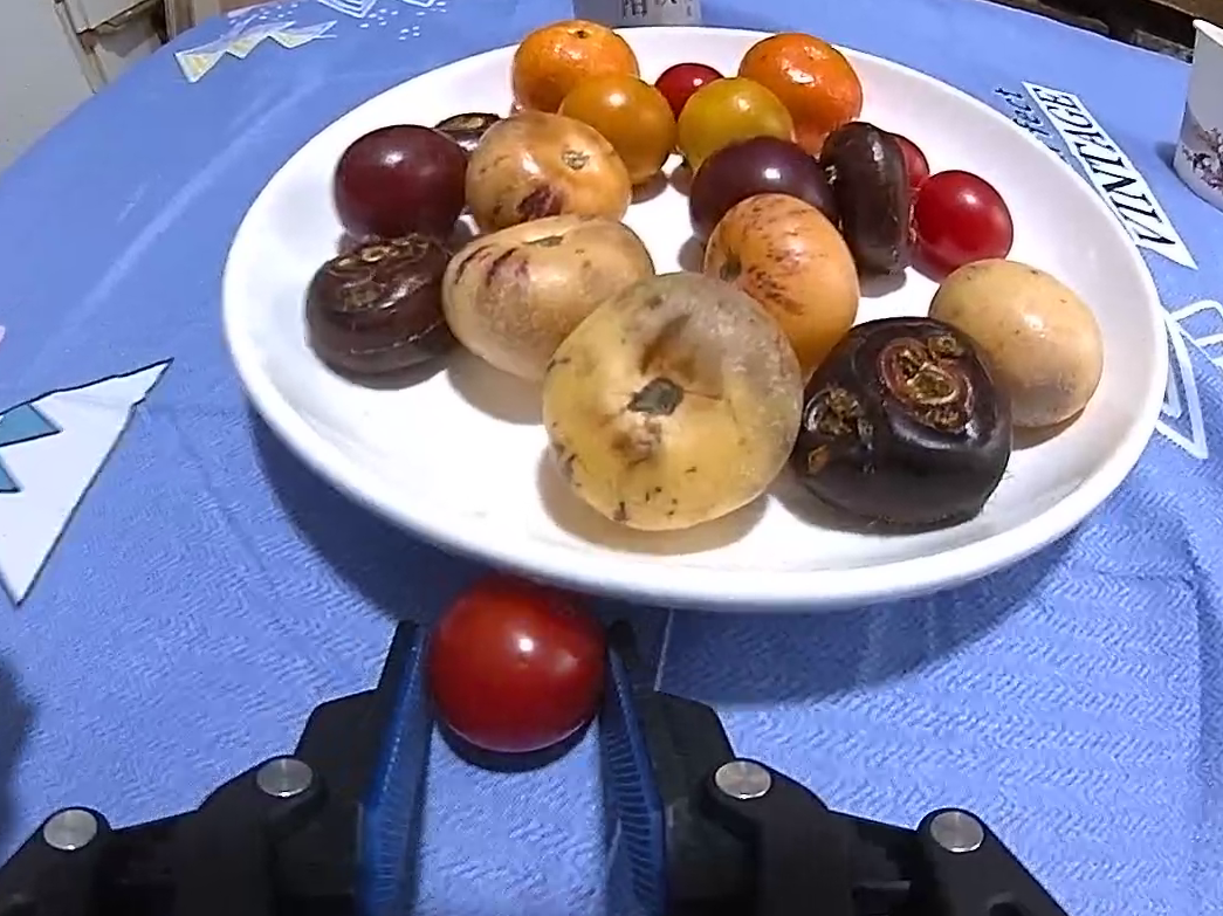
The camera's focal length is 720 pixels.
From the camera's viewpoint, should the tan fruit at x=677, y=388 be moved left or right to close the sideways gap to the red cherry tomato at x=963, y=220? Right.
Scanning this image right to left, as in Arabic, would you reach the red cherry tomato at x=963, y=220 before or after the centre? Before.
